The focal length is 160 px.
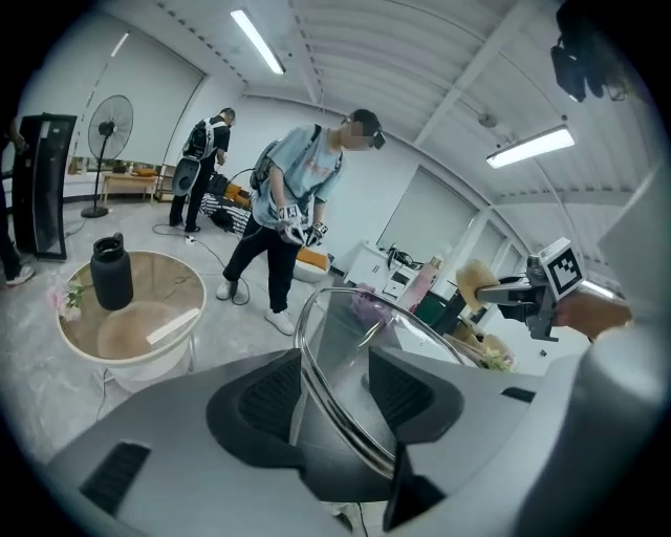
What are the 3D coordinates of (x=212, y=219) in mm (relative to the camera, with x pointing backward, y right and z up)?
(-2302, -2172, 919)

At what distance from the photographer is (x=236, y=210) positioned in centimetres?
227.9

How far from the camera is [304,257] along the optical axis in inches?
85.75

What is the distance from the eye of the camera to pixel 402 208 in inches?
104.16

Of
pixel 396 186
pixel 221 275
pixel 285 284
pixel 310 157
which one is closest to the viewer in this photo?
pixel 310 157

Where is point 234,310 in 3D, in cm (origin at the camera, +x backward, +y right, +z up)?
(-111.3, -80.3, -31.2)

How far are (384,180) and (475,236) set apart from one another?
2124mm

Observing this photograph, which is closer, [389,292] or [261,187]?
[261,187]

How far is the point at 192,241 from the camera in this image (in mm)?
1501

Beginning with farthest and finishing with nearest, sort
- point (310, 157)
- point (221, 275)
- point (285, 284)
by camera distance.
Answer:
point (221, 275)
point (285, 284)
point (310, 157)

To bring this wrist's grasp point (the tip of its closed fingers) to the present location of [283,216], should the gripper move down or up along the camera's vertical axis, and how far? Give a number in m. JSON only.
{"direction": "up", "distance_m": 0.317}

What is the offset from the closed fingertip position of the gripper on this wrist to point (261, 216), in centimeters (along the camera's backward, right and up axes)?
(-72.6, -43.4, 37.2)

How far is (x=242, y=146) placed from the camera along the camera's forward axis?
8.110 feet

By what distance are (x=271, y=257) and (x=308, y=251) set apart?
1.325 metres

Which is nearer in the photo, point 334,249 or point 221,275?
point 221,275

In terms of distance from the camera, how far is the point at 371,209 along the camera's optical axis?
103.72 inches

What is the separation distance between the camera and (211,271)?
52.26 inches

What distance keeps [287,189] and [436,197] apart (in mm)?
2907

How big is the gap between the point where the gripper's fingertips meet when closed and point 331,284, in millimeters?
2296

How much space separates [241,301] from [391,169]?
2.966m

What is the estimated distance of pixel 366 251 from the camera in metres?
2.389

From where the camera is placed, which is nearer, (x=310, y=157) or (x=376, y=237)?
(x=310, y=157)

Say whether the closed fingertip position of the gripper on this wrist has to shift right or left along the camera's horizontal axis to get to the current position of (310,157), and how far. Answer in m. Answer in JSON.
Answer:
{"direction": "left", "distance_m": 0.145}

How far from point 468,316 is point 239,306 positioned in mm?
4299

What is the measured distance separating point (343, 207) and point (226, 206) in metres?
2.017

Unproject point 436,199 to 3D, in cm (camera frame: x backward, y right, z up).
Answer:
(-254.0, 190.7, 136.2)

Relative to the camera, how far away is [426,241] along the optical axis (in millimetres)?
2784
